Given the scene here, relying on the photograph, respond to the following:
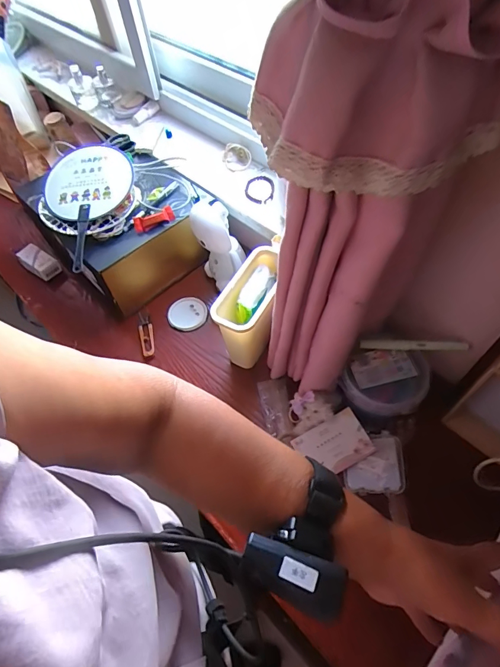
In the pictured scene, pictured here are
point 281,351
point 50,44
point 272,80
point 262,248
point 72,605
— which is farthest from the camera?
point 50,44

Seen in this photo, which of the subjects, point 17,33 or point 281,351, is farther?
point 17,33

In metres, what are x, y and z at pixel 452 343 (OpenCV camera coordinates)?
(0.270, 0.013, 0.524)

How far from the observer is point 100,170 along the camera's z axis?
2.252 feet

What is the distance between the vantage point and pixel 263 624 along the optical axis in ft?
3.515

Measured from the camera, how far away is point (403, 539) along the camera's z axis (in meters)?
0.284

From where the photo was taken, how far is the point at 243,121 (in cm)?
77.9

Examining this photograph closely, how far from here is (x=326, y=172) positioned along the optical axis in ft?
0.891

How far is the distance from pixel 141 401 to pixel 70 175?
0.577m

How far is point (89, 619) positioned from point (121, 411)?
11.5cm

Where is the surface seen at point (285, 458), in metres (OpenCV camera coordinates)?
(0.028, 0.097, 0.303)

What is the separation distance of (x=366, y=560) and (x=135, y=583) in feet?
0.527

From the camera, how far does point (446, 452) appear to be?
0.520 meters

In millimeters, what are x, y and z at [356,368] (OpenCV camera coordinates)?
(145, 48, 536)

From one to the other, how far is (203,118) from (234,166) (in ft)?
0.516

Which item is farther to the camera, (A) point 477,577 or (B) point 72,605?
(A) point 477,577

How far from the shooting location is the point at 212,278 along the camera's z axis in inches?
29.64

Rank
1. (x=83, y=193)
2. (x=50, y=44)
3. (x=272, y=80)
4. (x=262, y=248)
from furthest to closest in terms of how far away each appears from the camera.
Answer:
(x=50, y=44) → (x=83, y=193) → (x=262, y=248) → (x=272, y=80)

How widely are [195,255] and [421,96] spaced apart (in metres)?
0.553

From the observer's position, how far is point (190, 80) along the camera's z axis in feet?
2.856

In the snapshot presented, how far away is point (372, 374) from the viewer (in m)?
0.531

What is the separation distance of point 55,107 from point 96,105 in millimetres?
181

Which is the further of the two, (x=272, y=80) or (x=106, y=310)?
(x=106, y=310)
